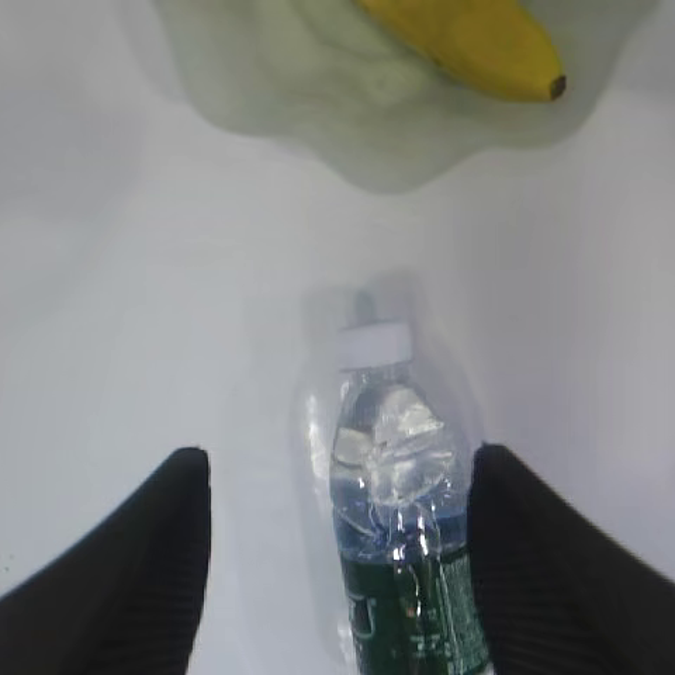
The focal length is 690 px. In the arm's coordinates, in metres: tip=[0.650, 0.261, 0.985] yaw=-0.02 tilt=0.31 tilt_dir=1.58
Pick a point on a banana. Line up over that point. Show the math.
Banana: at (487, 42)
Spot straight below the gripper: (337, 358)
Offset right in the image ≈ 0.057 m
Offset up in the image ≈ 0.129 m
Image right, in the arm's axes = (cos(yaw), sin(yaw)) = (cos(-0.02), sin(-0.02)) = (1.000, -0.020)
Image up, in the arm's axes = (-sin(yaw), cos(yaw)) = (0.020, 1.000)
Move = offset right * image right + offset up * image up = 0.057 * (1.000, -0.020) + 0.129 * (0.020, 1.000) = (0.060, 0.128) m
New position = tip + move = (0.650, 0.261) + (0.060, 0.128) = (0.710, 0.389) m
Distance to move = sqrt(0.060^2 + 0.128^2) = 0.141 m
Lined up before the move (within 0.02 m)? 0.141 >= 0.02, so no
